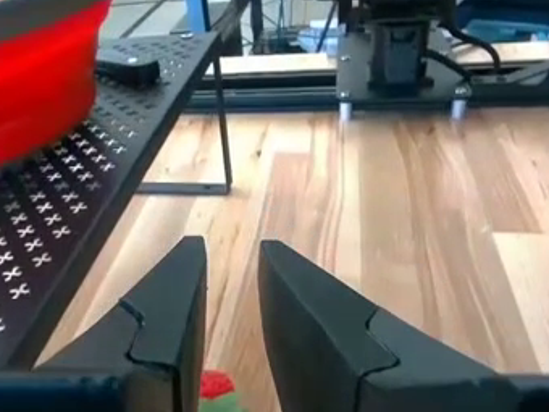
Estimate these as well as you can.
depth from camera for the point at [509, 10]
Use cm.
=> 188.3 cm
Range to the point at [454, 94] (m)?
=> 0.537 m
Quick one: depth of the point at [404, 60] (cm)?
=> 54.4 cm
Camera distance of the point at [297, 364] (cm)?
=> 8.3 cm
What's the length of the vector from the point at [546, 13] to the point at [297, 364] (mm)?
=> 2097 mm
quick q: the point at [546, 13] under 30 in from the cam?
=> nope
